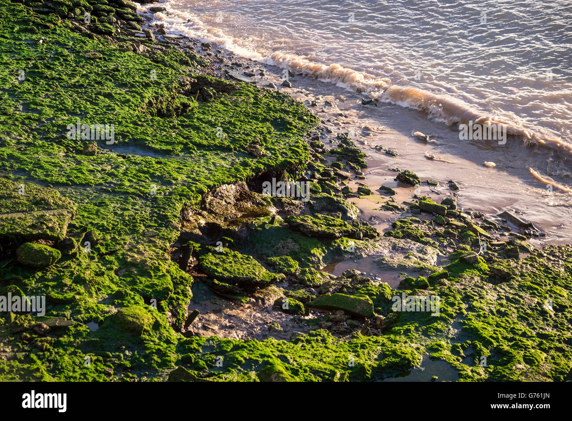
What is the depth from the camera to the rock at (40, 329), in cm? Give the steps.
Opposite edges: (34, 324), (47, 332)
Physical span across the view ≈ 15.3 cm
Apparent span = √((47 - 34)² + (332 - 324)²) = 15 px
Focal length ≈ 480 px
Depth = focal length · physical span / apparent span = 480 · 15.3 / 15 = 489.6 cm
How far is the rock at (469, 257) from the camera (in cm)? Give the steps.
Opposite edges: (459, 258), (478, 258)
Physical span across the view ≈ 29.2 cm
Apparent span = 478 - 459 = 19 px
Depth = focal length · physical span / apparent span = 480 · 29.2 / 19 = 737.7 cm
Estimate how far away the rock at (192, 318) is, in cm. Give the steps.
Opposite edges: (198, 309), (184, 328)
Physical span across the view ≈ 27.0 cm
Apparent span = √((198 - 184)² + (328 - 309)²) = 24 px
Depth = focal length · physical span / apparent span = 480 · 27.0 / 24 = 540.0 cm
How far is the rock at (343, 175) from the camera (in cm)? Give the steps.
Opposite edges: (333, 172), (350, 177)
Physical span across the view ≈ 34.5 cm
Apparent span = √((350 - 333)² + (177 - 172)²) = 18 px
Depth = focal length · physical span / apparent span = 480 · 34.5 / 18 = 920.0 cm
